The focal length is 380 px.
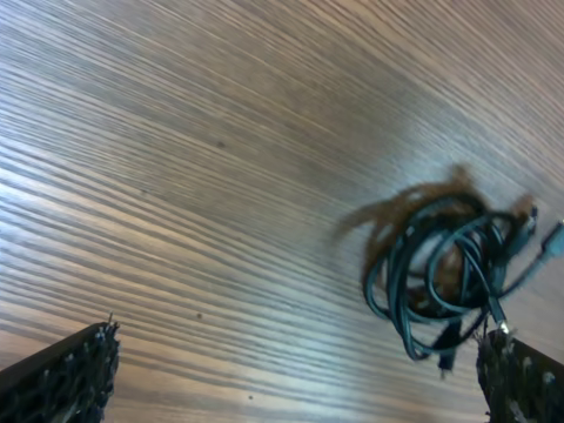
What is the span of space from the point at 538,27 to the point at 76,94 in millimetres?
249

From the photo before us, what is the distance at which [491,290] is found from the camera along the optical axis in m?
0.259

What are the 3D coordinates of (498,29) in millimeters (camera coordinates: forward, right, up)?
(206, 122, 102)

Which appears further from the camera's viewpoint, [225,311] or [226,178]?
[225,311]

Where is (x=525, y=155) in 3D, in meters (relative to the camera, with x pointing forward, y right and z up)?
(0.247, 0.164, 0.038)

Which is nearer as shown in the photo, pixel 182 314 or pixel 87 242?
pixel 87 242

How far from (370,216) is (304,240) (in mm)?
45

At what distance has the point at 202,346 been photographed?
0.848ft

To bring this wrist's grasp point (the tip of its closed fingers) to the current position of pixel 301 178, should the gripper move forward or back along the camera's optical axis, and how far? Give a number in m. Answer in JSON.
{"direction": "forward", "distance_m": 0.124}

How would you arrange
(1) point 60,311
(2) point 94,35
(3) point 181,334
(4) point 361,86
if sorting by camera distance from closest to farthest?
(2) point 94,35 → (4) point 361,86 → (1) point 60,311 → (3) point 181,334

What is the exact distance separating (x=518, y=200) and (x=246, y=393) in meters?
0.245

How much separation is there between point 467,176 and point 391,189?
0.054m

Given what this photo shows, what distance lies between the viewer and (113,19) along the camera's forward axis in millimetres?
168

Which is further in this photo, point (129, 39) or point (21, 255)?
point (21, 255)

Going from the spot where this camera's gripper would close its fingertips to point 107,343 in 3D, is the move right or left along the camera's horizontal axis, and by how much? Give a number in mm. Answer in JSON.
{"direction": "left", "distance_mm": 46}

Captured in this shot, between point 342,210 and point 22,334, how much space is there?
0.657 feet

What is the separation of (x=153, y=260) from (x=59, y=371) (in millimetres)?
150

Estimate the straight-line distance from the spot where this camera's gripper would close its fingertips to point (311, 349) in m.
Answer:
0.200

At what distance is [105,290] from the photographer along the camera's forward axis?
225 millimetres

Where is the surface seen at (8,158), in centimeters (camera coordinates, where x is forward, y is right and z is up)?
(18.4, -12.7, 2.5)

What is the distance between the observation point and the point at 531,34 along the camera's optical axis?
0.211 metres

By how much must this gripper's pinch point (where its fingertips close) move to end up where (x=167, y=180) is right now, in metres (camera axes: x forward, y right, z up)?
(0.109, -0.064, 0.050)

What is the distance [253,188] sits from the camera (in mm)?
216

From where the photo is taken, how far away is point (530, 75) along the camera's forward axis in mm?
222

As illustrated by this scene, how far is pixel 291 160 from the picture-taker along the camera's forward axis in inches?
8.41

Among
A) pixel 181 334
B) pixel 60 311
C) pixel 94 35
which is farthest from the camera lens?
pixel 181 334

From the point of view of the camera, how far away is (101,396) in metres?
0.091
